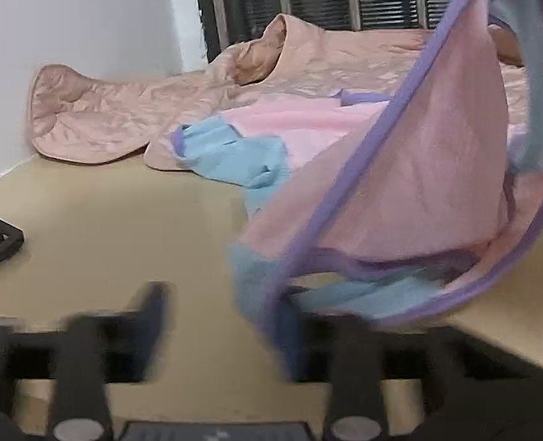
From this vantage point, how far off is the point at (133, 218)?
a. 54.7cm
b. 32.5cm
b

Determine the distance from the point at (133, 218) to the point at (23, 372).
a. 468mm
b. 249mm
b

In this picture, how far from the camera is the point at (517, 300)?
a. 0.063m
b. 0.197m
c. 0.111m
b

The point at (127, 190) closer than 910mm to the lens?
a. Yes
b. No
a

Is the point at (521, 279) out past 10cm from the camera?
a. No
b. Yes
b

